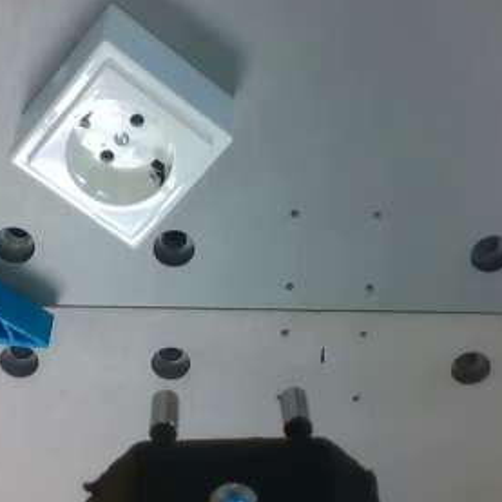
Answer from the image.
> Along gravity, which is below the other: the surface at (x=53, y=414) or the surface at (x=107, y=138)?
The surface at (x=53, y=414)
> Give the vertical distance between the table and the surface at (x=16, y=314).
2.4 centimeters
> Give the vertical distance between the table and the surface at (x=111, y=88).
4.9 centimeters
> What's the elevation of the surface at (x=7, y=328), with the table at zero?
3.1 centimeters
